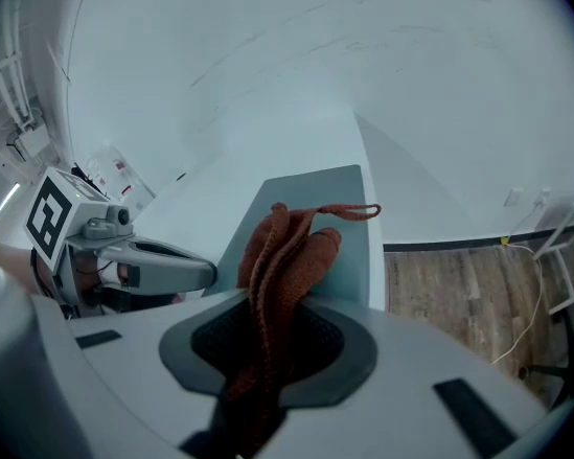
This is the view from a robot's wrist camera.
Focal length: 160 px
Prompt: The cloth at (x=283, y=264) or the spot at (x=213, y=205), farther from camera?
Response: The farther one is the spot at (x=213, y=205).

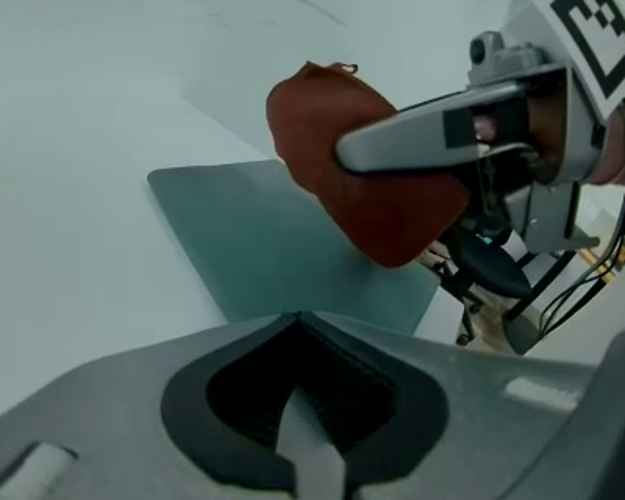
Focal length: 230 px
Prompt: The cloth at (x=386, y=214) or the spot at (x=344, y=50), farther from camera?
Response: The farther one is the spot at (x=344, y=50).

